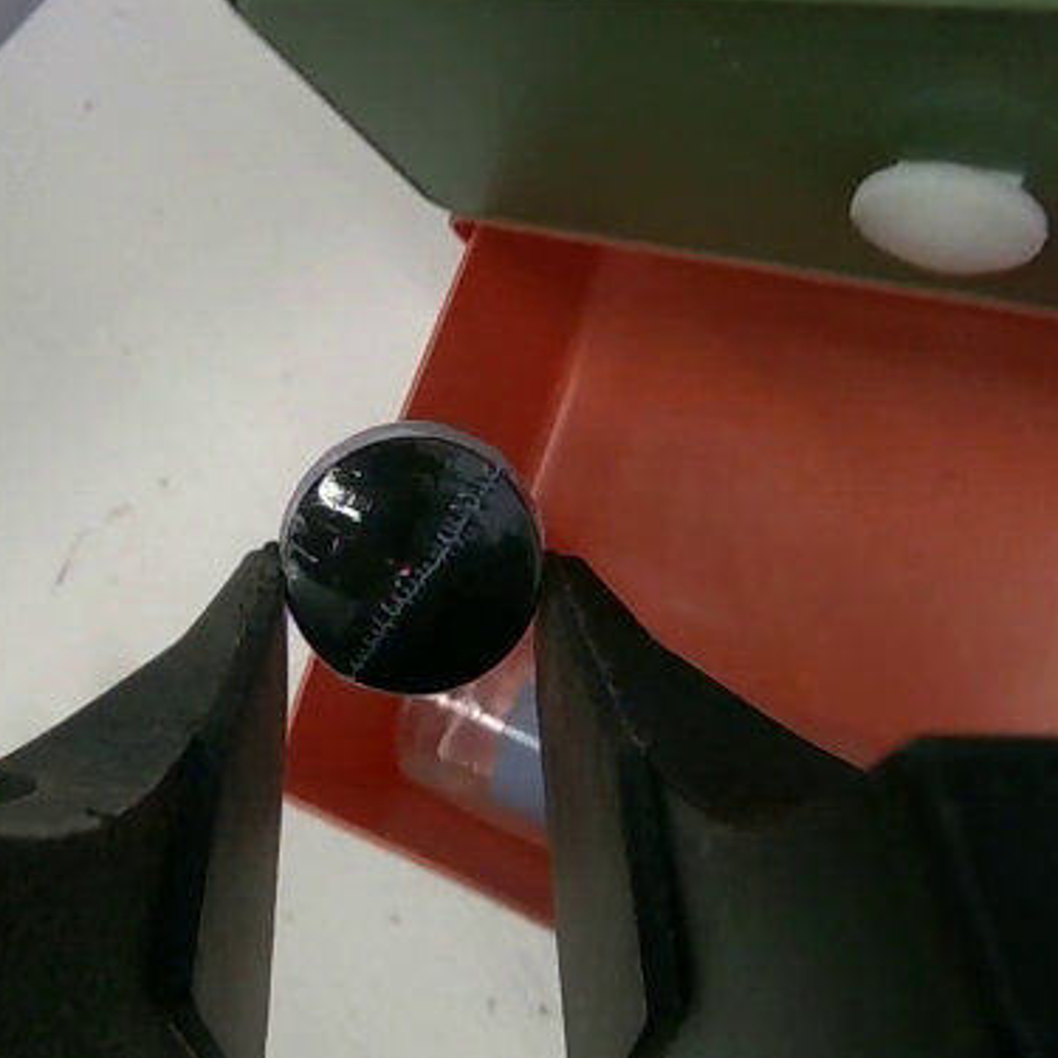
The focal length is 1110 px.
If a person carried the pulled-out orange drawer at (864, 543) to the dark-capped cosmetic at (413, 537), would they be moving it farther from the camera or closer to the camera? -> Closer
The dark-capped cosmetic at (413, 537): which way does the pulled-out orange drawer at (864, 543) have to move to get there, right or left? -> Left
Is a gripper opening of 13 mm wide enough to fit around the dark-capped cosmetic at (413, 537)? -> No
